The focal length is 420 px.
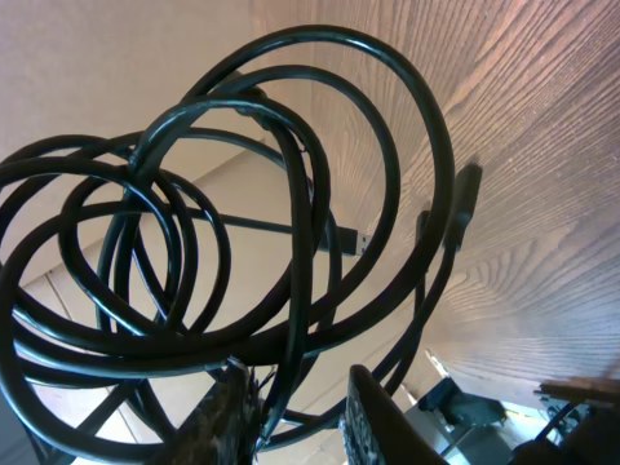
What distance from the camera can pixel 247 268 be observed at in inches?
42.93

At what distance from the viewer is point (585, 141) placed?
1.057 feet

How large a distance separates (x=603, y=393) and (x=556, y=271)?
0.19 metres

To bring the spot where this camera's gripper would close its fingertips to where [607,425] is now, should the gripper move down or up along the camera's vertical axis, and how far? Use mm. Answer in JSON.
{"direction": "down", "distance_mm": 179}

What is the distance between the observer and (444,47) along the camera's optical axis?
38.3 centimetres

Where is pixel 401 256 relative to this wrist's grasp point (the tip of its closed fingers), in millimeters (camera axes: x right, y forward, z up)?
(173, 701, -11)

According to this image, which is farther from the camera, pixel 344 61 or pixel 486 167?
pixel 344 61

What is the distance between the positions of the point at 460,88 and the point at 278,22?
0.35 m

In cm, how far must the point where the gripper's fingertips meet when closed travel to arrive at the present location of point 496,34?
33.7

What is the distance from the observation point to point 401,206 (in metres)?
0.67

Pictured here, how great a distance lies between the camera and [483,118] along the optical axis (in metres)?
0.40

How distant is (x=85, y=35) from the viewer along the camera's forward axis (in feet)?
1.76

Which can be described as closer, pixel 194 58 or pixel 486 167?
pixel 486 167

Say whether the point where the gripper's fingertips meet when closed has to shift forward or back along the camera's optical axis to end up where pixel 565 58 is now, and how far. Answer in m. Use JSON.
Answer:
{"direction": "forward", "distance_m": 0.201}

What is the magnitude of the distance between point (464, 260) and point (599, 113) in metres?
0.32

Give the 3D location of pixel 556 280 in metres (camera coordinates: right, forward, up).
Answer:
(0.267, 0.455, -0.053)

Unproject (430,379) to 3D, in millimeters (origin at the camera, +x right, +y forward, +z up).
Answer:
(296, 1029, -359)

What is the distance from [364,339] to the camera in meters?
1.05

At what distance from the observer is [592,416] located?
0.48m

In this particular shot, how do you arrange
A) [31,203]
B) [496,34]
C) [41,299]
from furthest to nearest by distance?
[41,299]
[31,203]
[496,34]

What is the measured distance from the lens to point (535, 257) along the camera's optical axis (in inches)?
18.10

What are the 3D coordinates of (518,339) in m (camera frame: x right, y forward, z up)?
(0.301, 0.606, -0.154)

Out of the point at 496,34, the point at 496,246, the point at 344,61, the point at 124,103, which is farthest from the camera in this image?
the point at 124,103

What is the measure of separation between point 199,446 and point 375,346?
102.9cm

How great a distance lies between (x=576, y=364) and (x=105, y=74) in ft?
2.46

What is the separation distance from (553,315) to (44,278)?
1.13 meters

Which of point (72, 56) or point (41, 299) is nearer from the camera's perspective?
point (72, 56)
